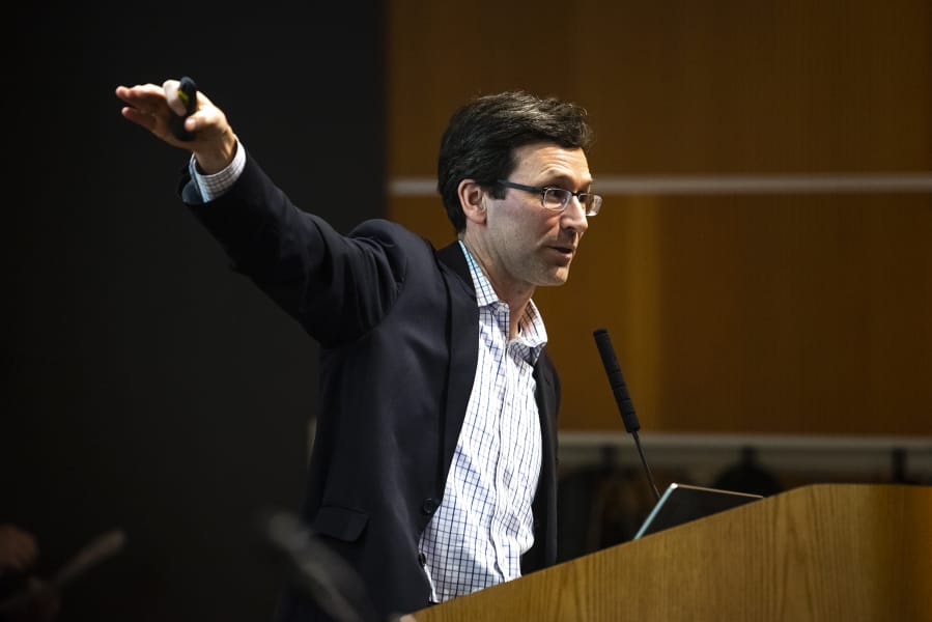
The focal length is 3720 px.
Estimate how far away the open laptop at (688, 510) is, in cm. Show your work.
Opposite edges: (634, 538), (762, 496)
True span across the view: about 14.1 cm
Apparent span = sqrt((762 - 634)^2 + (538 - 496)^2) = 135 px
Depth = focal length * true span / apparent span = 3720 * 14.1 / 135 = 388.5 cm
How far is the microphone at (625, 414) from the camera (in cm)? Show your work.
Opposite edges: (598, 328), (657, 500)
True span across the view: about 20.4 cm
Apparent span = sqrt((657 - 598)^2 + (500 - 328)^2) = 182 px
Depth = focal length * true span / apparent span = 3720 * 20.4 / 182 = 417.0 cm
